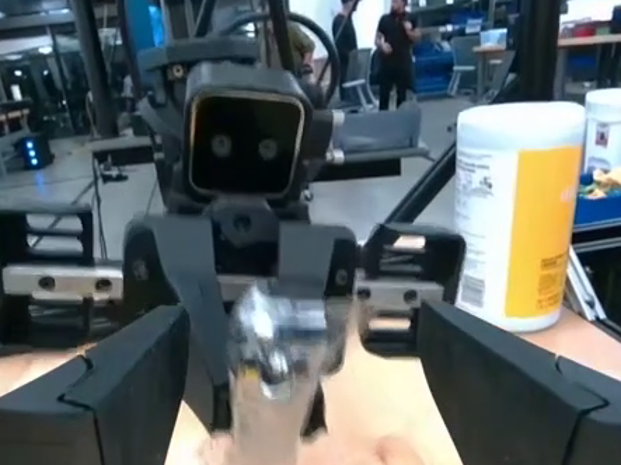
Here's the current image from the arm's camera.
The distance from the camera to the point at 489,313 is 47.0 centimeters.
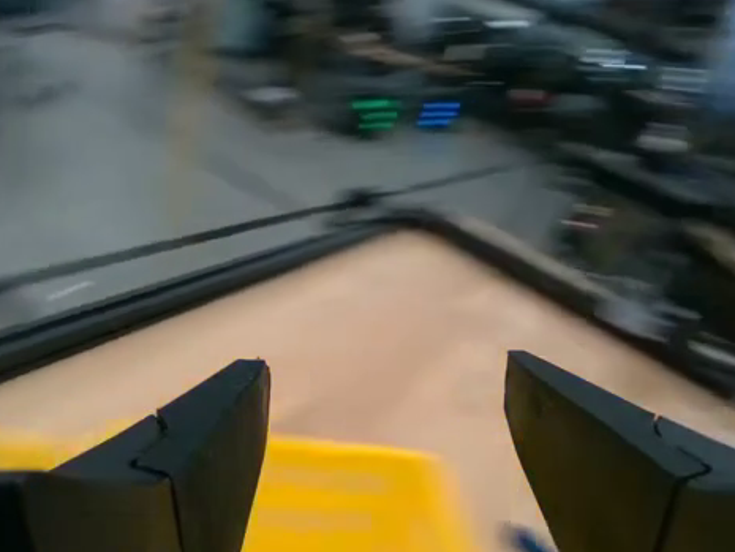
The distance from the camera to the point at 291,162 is 351.4 centimeters.
